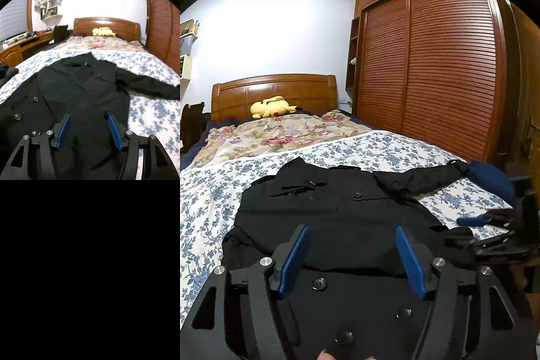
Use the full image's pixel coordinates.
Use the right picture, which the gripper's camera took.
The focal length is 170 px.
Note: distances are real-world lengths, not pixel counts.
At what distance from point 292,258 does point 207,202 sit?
464mm

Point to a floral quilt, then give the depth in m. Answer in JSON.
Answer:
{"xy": [279, 133], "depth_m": 1.039}

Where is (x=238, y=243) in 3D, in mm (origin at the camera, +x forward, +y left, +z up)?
(236, 220, -114)

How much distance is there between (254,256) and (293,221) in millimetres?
110

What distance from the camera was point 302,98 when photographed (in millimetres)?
1561

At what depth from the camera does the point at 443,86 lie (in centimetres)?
79.1

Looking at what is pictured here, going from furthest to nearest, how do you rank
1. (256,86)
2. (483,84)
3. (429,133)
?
(256,86) → (429,133) → (483,84)

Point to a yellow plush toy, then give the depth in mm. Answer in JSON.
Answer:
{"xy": [271, 106], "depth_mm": 1305}

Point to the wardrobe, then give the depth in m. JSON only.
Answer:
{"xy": [426, 78], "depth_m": 0.868}

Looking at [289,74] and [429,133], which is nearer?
[429,133]

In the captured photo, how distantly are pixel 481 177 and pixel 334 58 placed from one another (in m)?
1.925

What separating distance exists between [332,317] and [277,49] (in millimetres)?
2086

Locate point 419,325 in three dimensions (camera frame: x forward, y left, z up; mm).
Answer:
(155, -82, -192)

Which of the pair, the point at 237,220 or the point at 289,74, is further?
the point at 289,74

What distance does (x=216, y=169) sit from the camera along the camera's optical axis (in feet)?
1.628

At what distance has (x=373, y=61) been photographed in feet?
4.103

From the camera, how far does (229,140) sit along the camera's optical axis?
0.867 meters

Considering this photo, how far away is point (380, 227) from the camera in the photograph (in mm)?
348

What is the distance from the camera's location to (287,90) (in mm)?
1457

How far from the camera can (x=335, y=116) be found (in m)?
1.545
